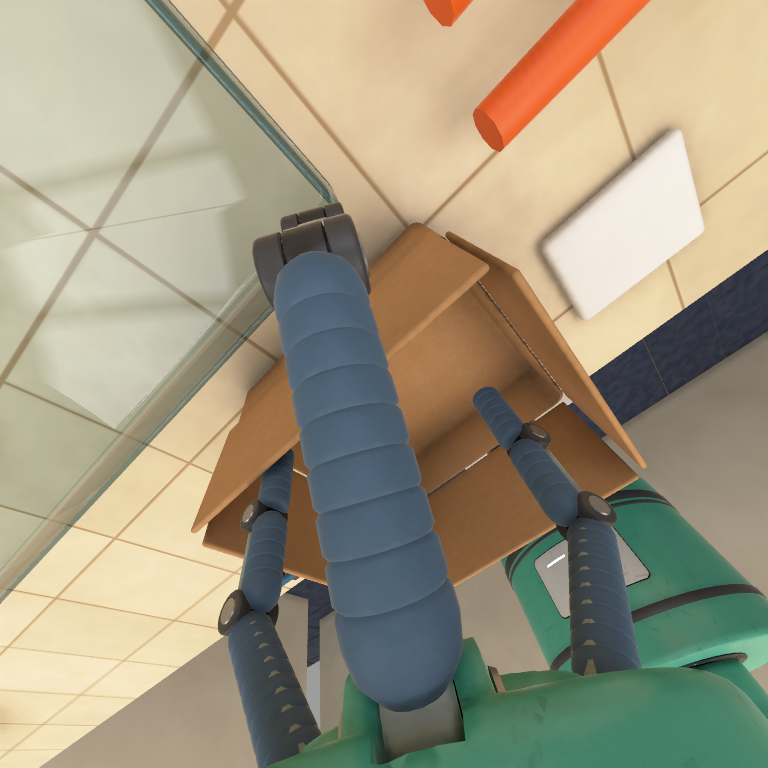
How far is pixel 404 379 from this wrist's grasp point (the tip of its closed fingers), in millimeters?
163

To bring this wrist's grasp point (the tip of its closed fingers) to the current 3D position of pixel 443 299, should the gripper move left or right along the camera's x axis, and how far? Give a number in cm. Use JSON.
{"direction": "right", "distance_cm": 3.3}

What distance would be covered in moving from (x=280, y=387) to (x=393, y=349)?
11.9 centimetres

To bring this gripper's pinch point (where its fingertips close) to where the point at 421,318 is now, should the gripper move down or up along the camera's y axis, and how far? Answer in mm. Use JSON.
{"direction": "up", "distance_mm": 24}

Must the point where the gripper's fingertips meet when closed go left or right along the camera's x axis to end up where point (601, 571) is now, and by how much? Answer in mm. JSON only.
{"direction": "right", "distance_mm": 76}

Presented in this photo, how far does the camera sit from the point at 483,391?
0.619 ft

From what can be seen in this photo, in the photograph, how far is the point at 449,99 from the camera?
0.721ft

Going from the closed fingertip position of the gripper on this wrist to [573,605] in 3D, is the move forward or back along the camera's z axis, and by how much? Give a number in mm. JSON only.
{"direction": "back", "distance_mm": 76}

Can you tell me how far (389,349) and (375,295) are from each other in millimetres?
71

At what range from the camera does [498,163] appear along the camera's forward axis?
24.5cm

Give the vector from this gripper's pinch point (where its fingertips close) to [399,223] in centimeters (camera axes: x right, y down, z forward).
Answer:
(2.1, -11.9, 8.1)

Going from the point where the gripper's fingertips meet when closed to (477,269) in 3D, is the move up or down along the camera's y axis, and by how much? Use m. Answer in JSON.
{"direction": "up", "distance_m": 0.041}

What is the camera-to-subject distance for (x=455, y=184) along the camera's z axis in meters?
0.25

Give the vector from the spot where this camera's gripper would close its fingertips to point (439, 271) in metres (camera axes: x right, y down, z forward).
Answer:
(0.035, -0.049, -0.018)

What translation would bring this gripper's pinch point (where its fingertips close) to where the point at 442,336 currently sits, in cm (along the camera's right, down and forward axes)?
(6.4, -4.1, 14.0)

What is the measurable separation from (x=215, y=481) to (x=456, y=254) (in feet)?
0.64

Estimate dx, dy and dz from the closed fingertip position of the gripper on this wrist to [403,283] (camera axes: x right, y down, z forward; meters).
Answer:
(0.019, -0.051, 0.007)

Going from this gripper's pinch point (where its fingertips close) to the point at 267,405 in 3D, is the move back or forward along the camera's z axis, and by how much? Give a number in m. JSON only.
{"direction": "forward", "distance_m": 0.055}

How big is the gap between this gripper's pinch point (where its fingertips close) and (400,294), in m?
0.05

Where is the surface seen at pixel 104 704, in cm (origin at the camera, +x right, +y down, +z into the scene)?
(-55.1, 63.2, 65.7)
